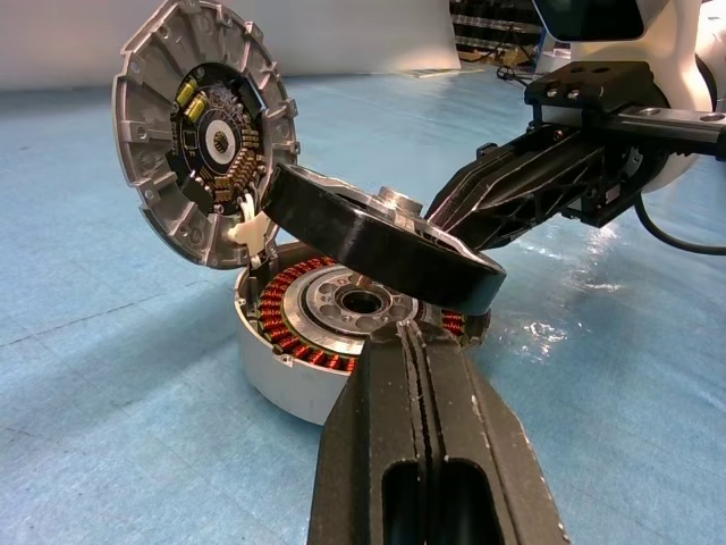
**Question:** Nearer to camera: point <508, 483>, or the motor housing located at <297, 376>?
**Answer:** Point <508, 483>

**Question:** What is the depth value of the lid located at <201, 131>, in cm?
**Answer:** Approximately 14.8 cm

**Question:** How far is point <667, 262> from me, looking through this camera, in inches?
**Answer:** Approximately 11.5 in

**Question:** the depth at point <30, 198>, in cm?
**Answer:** Approximately 27.4 cm

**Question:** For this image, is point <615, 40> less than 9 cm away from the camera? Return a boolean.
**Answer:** False

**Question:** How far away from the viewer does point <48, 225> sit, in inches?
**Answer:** Approximately 9.8 in

